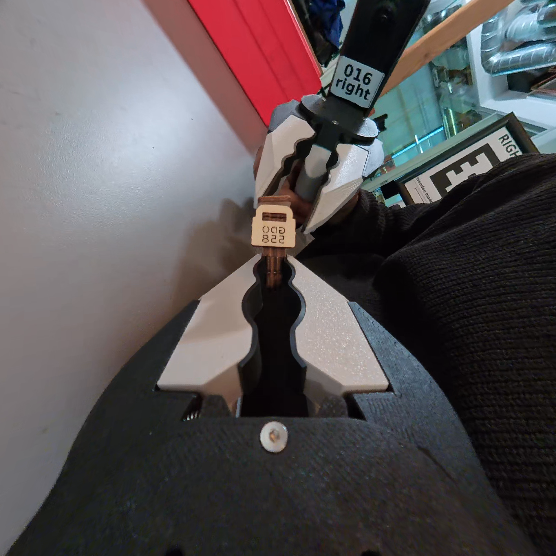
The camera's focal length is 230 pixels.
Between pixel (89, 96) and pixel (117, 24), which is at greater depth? pixel (117, 24)
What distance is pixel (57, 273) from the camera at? approx. 92 millimetres
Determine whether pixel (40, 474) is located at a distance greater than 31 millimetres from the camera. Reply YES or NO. YES
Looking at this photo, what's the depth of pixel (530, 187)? approx. 229 millimetres
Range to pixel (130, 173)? approx. 138 millimetres
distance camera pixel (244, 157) approx. 278 millimetres
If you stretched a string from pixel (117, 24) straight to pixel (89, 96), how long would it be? approx. 98 millimetres
